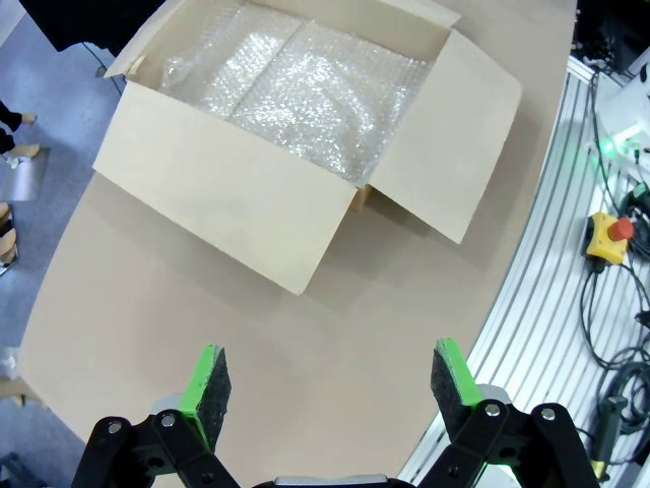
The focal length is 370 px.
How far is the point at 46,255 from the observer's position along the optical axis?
56.44 inches

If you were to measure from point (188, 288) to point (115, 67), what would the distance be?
35.0 centimetres

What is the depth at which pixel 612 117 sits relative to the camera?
1.926 ft

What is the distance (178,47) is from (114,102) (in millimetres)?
1452

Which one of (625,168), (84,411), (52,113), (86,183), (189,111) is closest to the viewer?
(189,111)

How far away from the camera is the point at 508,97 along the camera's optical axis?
400 mm

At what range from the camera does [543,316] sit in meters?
0.57

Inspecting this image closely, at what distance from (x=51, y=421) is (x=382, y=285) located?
1.74m

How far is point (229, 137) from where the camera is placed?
381mm

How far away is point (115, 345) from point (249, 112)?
377 millimetres

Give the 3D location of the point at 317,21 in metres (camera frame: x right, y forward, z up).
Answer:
(-0.011, 0.504, 0.358)

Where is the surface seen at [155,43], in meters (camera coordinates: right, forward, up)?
(-0.240, 0.428, 0.293)

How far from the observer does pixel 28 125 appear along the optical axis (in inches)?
62.48

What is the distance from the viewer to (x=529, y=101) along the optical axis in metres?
0.48

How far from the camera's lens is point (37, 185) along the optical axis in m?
1.51

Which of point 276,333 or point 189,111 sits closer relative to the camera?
point 189,111

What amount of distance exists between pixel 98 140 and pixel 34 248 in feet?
2.08

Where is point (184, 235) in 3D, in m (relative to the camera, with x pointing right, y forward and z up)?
(-0.186, 0.466, 0.019)

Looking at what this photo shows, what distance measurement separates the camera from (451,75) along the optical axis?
380 millimetres

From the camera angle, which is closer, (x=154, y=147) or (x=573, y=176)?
(x=154, y=147)

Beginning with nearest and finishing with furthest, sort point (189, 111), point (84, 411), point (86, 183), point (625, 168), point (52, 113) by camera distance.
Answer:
point (189, 111), point (84, 411), point (625, 168), point (86, 183), point (52, 113)

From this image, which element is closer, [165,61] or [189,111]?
[189,111]

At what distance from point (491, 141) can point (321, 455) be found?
1.426ft
